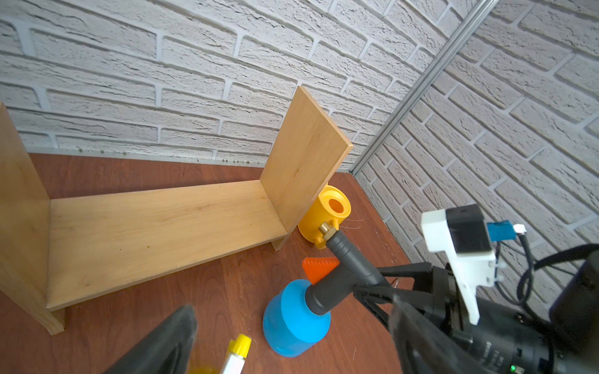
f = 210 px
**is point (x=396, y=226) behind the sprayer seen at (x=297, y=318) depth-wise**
Yep

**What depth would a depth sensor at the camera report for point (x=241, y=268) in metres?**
In this image, the depth of point (x=241, y=268) is roughly 0.435 meters.

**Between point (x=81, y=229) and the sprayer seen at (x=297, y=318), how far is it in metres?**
The straight-line distance between the sprayer seen at (x=297, y=318) and point (x=81, y=229) is 0.326 meters.

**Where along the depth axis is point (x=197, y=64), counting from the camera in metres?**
The z-distance from the camera to point (x=197, y=64) is 0.428 meters.

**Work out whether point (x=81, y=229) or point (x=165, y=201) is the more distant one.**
Comparing point (x=165, y=201) and point (x=81, y=229), the more distant object is point (x=165, y=201).

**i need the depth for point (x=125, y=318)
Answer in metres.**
The distance between the lens and point (x=125, y=318) is 0.313 meters.

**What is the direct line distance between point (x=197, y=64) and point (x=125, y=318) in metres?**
Between point (x=197, y=64) and point (x=125, y=318), the distance is 0.440 meters.

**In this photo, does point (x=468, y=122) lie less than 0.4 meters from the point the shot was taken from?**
Nope

